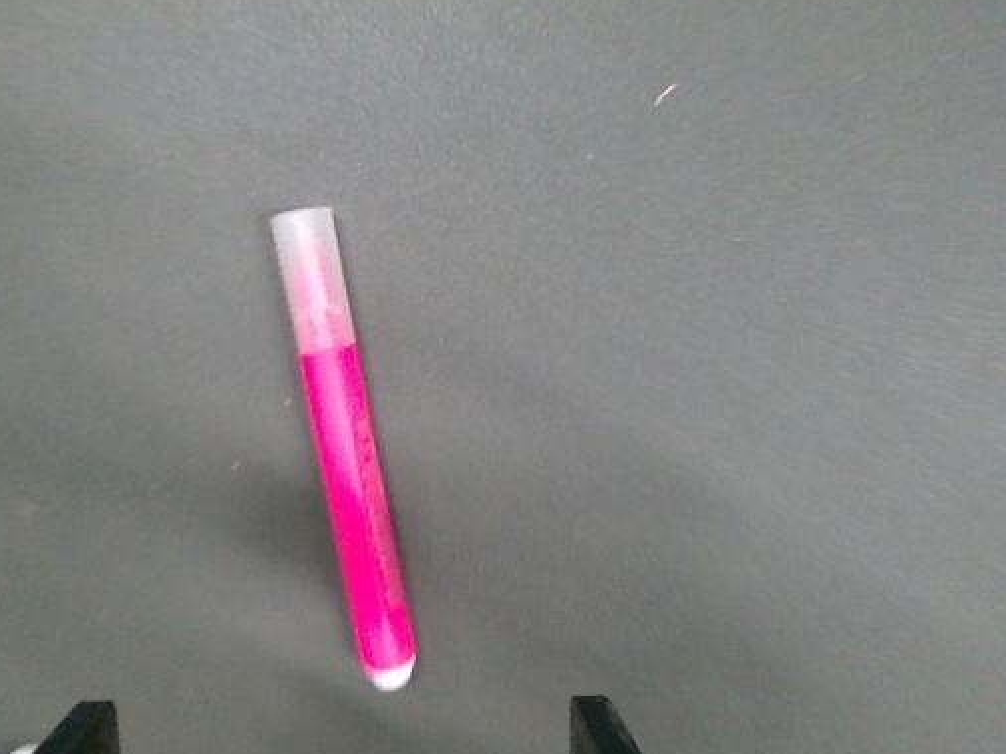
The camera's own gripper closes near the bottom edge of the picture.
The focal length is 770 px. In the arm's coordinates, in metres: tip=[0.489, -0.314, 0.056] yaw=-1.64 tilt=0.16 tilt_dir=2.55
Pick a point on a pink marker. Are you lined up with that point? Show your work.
Pink marker: pixel (303, 231)
Where the gripper would land: (374, 637)
Gap right in the picture ≈ -0.016 m
Gap up in the picture ≈ 0.110 m
Picture right, in the arm's axes = (cos(yaw), sin(yaw)) = (cos(-1.64), sin(-1.64)) = (-0.069, -0.998)
Picture up, in the arm's axes = (-sin(yaw), cos(yaw)) = (0.998, -0.069)
Move = gap right × picture right + gap up × picture up = -0.016 × (-0.069, -0.998) + 0.110 × (0.998, -0.069) = (0.111, 0.008) m
Target = tip + move = (0.489, -0.314) + (0.111, 0.008) = (0.600, -0.306) m
Length of the move = √(0.111² + 0.008²) = 0.111 m
Lined up (within 0.02 m)? 0.111 ≥ 0.02, so no
